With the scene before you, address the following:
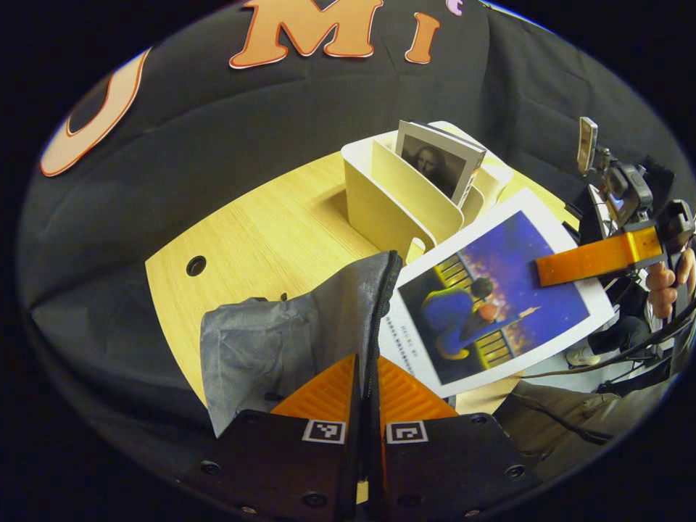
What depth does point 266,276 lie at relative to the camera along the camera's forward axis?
1.387 ft

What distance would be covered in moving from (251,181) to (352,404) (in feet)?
1.996

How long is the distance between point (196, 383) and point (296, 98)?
2.294ft

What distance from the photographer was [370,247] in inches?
18.25

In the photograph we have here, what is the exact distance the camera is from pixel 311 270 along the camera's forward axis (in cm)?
43.1

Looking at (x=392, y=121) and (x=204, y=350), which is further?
(x=392, y=121)

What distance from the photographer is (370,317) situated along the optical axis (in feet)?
0.468

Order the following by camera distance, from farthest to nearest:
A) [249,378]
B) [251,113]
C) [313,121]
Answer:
[313,121], [251,113], [249,378]

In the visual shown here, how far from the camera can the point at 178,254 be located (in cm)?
45.5

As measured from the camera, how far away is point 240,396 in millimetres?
259

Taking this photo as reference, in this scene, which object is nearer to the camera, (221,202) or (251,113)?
(251,113)

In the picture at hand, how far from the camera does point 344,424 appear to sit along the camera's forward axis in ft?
0.210

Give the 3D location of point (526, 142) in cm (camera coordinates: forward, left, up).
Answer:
(66.3, -77.7, 60.9)

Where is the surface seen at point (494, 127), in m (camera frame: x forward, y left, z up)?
(0.699, -0.628, 0.675)

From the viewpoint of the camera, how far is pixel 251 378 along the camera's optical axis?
0.279m

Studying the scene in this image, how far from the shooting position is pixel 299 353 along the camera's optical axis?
12.14 inches

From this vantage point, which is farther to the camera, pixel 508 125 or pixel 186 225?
pixel 508 125

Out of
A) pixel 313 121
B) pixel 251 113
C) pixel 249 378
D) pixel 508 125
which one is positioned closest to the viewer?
pixel 249 378

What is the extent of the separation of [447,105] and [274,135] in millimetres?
590

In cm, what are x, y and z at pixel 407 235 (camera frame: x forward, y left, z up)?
(34.9, -9.3, 4.4)

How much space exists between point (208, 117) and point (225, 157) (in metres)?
0.130

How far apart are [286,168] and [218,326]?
489 mm

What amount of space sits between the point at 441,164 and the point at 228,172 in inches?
18.33
